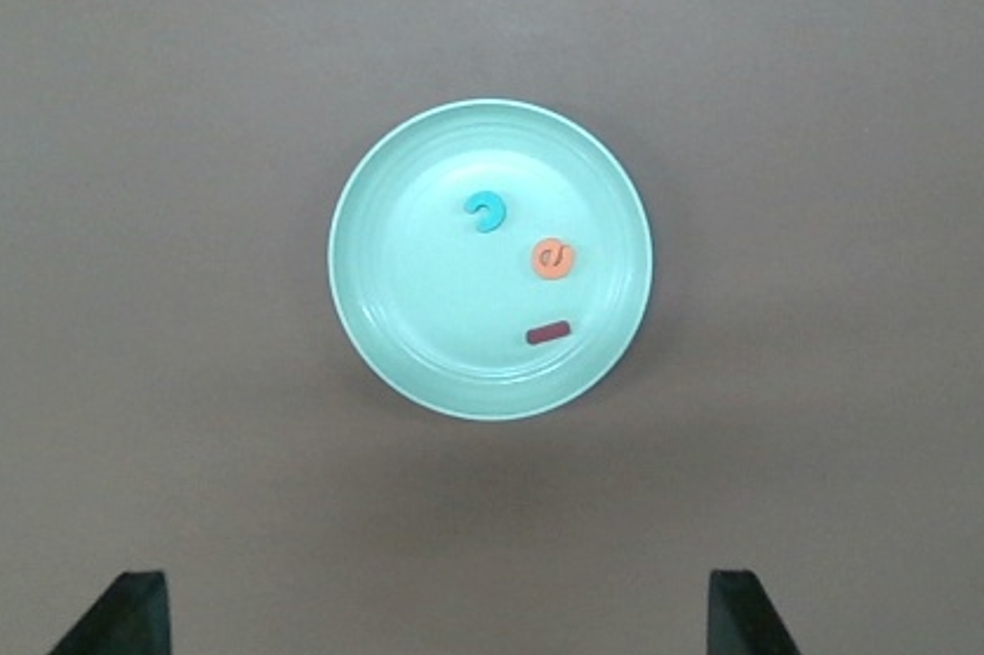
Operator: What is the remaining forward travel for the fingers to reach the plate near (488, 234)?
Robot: 41.5 centimeters
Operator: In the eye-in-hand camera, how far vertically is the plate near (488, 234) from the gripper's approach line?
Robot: 3.3 centimeters up
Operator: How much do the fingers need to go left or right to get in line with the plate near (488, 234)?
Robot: 0.3 centimeters to the right
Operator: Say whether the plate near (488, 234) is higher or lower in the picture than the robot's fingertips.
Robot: higher
